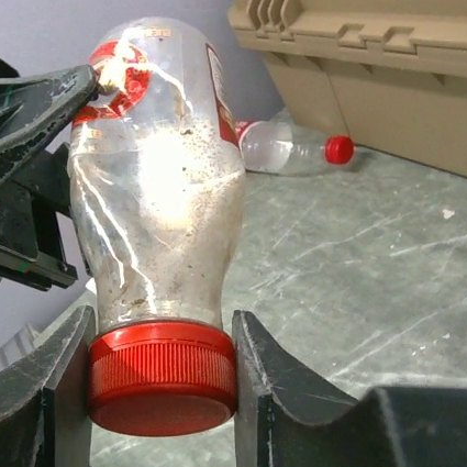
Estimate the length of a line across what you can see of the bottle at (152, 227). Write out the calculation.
Physical size ~ 4.9 cm
Edges: (79, 234), (242, 219)
Size in the image = sqrt((242 - 79)**2 + (234 - 219)**2) = 164 px
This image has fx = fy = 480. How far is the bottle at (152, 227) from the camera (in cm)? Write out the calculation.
Depth = focal length * physical size / size in the image = 480 * 4.9 / 164 = 14.3 cm
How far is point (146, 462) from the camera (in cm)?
46.3
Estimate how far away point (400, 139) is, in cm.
50.1
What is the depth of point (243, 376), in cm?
10.3
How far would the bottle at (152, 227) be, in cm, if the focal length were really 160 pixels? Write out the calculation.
Depth = focal length * physical size / size in the image = 160 * 4.9 / 164 = 4.8 cm
